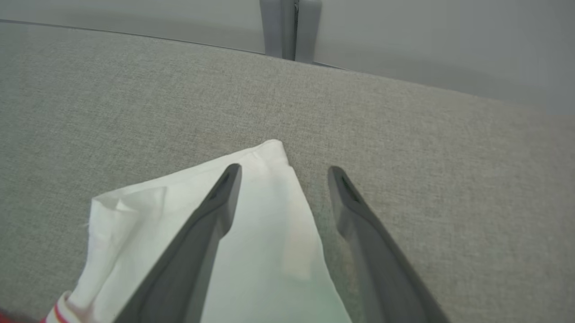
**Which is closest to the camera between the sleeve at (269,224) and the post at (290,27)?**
the sleeve

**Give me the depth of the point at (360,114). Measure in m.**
around 0.160m

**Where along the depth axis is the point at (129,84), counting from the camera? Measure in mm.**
around 164mm

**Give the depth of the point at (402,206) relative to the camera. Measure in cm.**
around 13.4cm

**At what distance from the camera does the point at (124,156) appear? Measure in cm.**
around 14.0cm

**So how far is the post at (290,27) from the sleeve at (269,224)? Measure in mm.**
around 420mm

